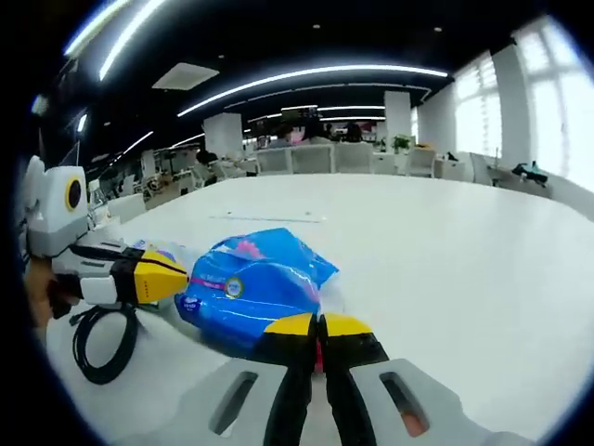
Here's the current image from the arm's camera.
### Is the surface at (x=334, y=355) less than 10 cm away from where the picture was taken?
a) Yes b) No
a) Yes

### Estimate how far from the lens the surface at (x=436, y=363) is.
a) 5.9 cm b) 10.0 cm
b) 10.0 cm

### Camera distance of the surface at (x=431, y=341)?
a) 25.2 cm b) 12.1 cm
b) 12.1 cm

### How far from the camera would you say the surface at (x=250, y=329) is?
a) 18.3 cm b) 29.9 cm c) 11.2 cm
c) 11.2 cm

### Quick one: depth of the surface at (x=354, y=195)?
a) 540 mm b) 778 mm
a) 540 mm

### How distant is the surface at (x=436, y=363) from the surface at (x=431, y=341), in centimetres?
2.3 cm.

